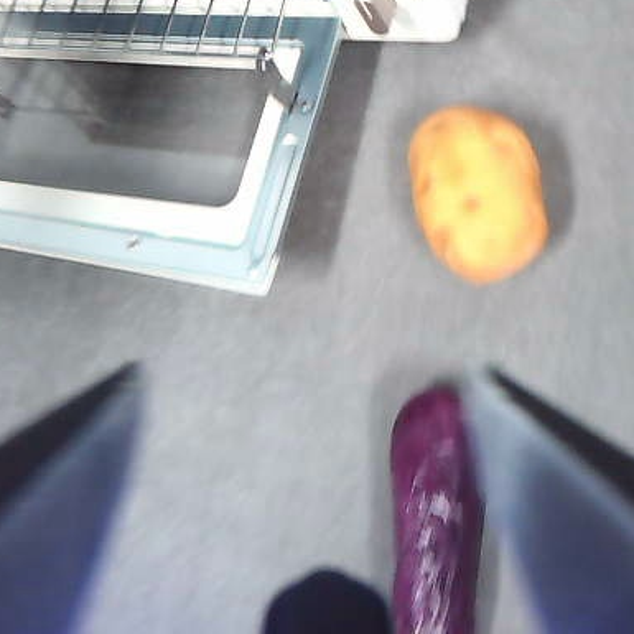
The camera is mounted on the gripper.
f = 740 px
> Give the lateral move that would center the gripper on the oven. A rough figure will do. Answer in a sentence.
The arm's lateral step to align the jaws with the oven is 11 centimeters to the left.
> Relative to the gripper, where exactly is the dark purple long vegetable: left/right, above/below, ahead/behind? A rough figure will do. Answer in a sentence.
For the jaws to reach the dark purple long vegetable, they need to travel 5 centimeters to the right, 15 centimeters down and 15 centimeters forward.
> Estimate the camera's range to the oven. A rough figure will do. Answer in a sentence.
Relative to the camera, the oven sits at a depth of 46 centimeters.
> How much should the hand move up or down, in its own frame, to line up with the oven? A rough figure will do. Answer in a sentence.
In the gripper's frame, the oven sits relative to its pointing line, up or down, at 4 centimeters up.
